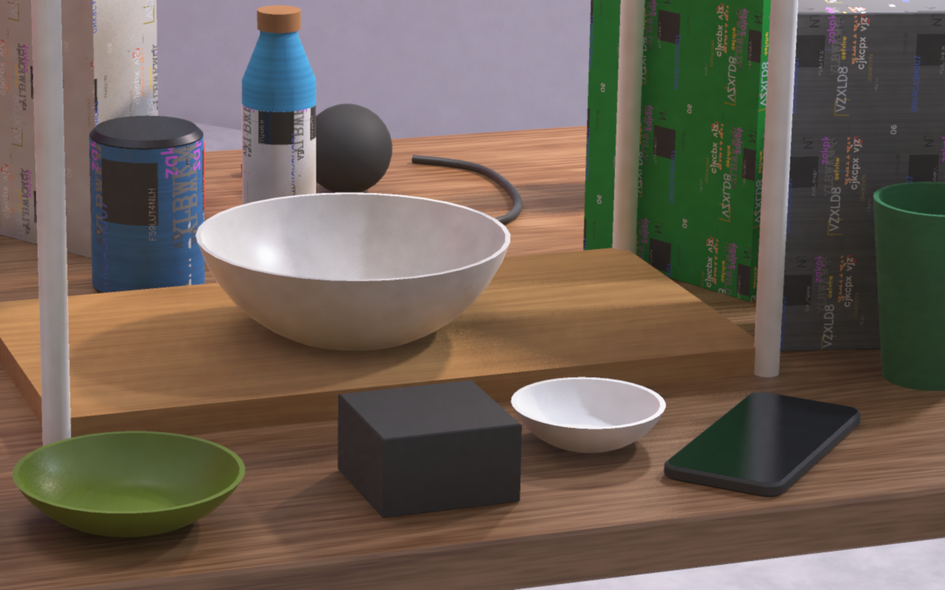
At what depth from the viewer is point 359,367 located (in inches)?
70.17

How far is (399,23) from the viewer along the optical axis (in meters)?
4.988

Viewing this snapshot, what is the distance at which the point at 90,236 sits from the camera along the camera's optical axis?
80.29 inches

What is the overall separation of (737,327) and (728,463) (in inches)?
8.63

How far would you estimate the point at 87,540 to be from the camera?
1560mm

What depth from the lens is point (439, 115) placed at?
16.390 ft

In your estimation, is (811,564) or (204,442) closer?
(204,442)

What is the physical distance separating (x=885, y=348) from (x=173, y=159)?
470mm

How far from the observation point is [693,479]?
1653 millimetres

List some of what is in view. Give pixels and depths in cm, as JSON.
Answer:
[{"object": "can", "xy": [146, 203], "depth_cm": 192.6}, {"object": "phone", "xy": [763, 444], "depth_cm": 169.5}]

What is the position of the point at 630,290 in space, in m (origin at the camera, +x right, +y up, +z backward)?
(0.103, 0.003, -1.941)

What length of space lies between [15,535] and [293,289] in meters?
0.265

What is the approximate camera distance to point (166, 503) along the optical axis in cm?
160.2

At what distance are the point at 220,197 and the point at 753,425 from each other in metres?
0.608

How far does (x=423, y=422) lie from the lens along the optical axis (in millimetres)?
1610

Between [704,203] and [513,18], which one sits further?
[513,18]

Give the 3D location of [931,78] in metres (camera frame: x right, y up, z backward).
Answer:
(0.282, 0.133, -1.838)

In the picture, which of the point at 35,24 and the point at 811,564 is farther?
the point at 811,564
